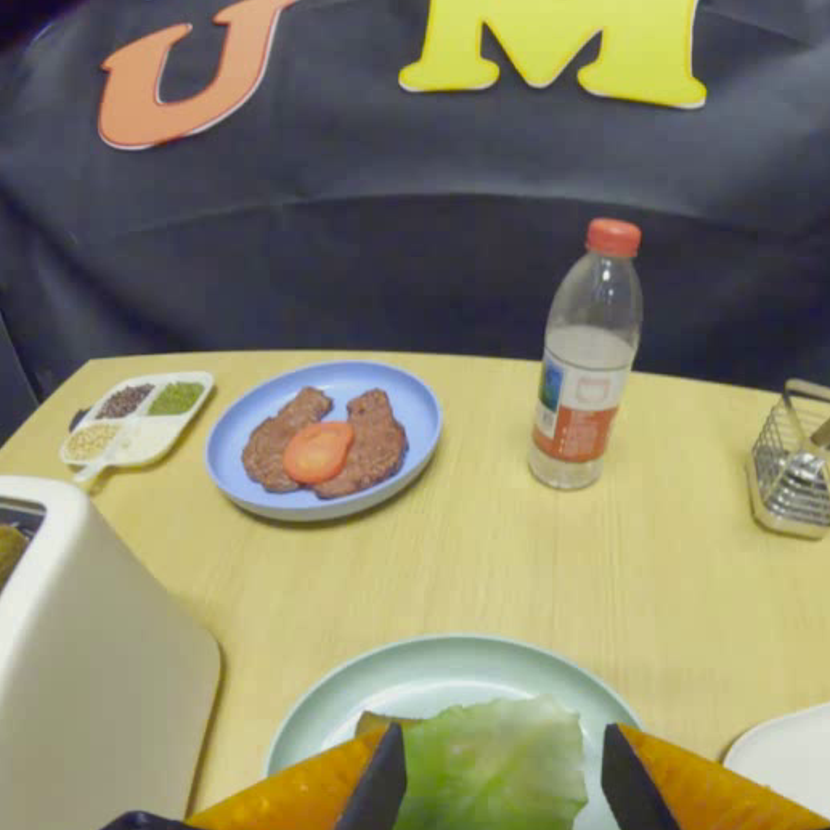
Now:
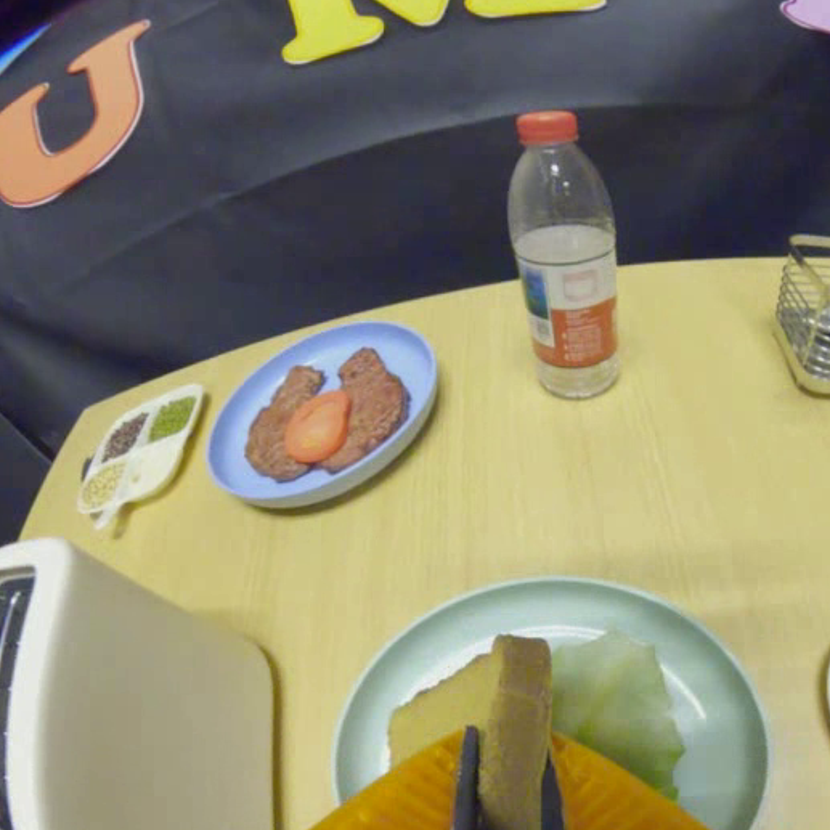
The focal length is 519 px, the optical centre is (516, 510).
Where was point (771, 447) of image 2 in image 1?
[716, 564]
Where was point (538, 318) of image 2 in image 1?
[546, 409]
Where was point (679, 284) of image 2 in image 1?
[677, 402]
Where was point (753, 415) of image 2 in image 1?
[708, 533]
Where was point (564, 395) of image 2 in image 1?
[547, 483]
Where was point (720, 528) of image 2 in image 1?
[654, 626]
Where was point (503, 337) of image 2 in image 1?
[507, 414]
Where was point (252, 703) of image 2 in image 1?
[199, 691]
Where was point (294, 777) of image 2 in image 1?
[218, 763]
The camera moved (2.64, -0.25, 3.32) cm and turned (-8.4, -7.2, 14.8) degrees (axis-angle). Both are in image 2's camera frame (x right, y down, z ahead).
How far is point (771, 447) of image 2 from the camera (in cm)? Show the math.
Same point in image 1: (716, 564)
Lens distortion: too large to triangulate
Estimated depth: about 32.3 cm
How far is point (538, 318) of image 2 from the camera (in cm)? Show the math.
Same point in image 1: (546, 409)
Lens distortion: too large to triangulate
Estimated depth: about 32.0 cm
